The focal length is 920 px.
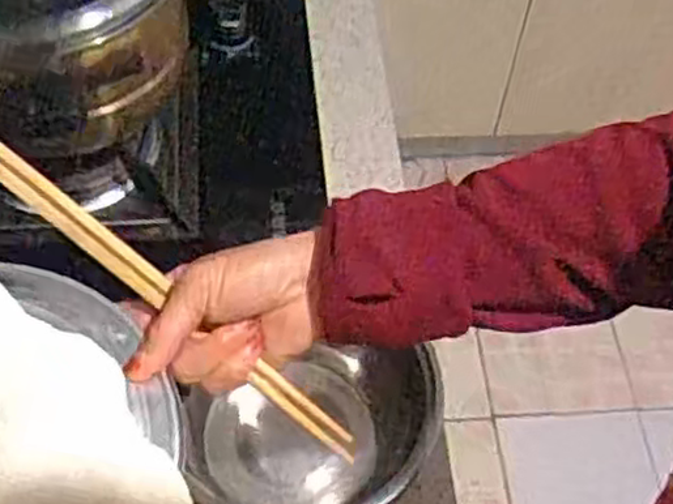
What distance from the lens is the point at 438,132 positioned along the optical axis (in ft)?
5.967

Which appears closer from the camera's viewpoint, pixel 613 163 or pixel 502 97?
pixel 613 163

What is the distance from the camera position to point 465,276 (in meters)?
0.440

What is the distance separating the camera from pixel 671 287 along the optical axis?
0.445 meters

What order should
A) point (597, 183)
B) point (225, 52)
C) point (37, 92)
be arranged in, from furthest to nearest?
point (225, 52), point (37, 92), point (597, 183)

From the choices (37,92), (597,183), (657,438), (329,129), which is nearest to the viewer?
(597,183)

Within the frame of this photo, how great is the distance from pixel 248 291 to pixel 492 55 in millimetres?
1327

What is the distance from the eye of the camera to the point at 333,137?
33.32 inches

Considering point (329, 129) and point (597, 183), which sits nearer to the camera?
point (597, 183)

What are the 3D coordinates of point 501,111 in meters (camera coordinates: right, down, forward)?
(0.322, -0.275, 1.798)

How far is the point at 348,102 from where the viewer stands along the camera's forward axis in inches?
34.40

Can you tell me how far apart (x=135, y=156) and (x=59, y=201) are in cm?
32.2

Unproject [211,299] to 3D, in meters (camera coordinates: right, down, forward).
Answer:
(-0.061, 0.023, 0.446)

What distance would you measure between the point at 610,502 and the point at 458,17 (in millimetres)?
903

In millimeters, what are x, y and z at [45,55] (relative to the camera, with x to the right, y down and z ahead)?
(-200, -135, 628)

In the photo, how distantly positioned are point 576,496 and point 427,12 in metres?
0.901

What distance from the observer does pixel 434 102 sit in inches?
69.17

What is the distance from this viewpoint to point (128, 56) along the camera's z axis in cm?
67.4

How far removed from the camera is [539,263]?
44.0 cm

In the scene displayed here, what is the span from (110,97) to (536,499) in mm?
1231

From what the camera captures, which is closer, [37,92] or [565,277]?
[565,277]

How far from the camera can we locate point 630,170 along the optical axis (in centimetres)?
43.2

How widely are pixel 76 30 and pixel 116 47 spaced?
1.56 inches
